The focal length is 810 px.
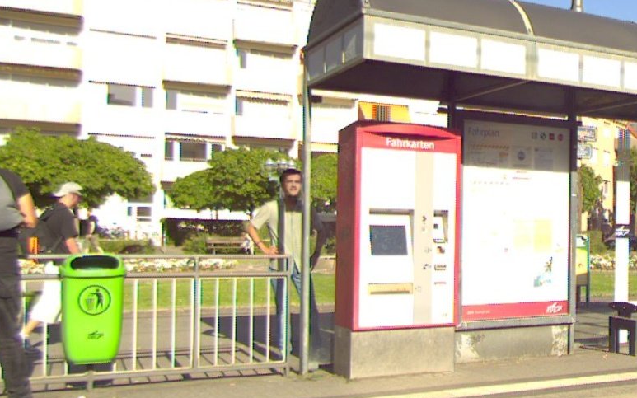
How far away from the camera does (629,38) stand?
6.24 metres

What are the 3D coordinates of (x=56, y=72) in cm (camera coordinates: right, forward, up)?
(-1369, 4883, 656)

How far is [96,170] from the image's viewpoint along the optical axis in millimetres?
33719

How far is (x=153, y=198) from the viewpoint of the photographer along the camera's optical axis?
49941mm

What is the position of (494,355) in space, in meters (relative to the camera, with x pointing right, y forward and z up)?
(1.58, 7.20, -1.37)

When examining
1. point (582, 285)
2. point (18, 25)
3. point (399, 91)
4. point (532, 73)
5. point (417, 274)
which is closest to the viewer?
point (532, 73)

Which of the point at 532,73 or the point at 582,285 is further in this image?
the point at 582,285

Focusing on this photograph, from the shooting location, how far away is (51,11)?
4849 centimetres

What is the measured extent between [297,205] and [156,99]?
43.7m

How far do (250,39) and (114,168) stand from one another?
798 inches

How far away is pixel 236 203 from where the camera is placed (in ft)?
139

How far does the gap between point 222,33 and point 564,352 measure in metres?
46.0

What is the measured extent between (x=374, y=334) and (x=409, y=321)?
31 cm

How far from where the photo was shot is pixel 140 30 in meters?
50.0

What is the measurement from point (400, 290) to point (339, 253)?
0.59m

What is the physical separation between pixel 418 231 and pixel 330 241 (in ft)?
2.27

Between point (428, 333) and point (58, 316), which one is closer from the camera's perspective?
point (58, 316)

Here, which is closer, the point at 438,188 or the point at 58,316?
the point at 58,316

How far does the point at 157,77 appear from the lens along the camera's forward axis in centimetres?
5012

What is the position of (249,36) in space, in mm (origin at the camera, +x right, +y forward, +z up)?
(-3883, 51719, 9427)

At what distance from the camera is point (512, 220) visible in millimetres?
7308

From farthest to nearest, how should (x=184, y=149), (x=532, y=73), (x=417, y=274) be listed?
(x=184, y=149) > (x=417, y=274) > (x=532, y=73)

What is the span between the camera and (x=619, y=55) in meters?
6.12
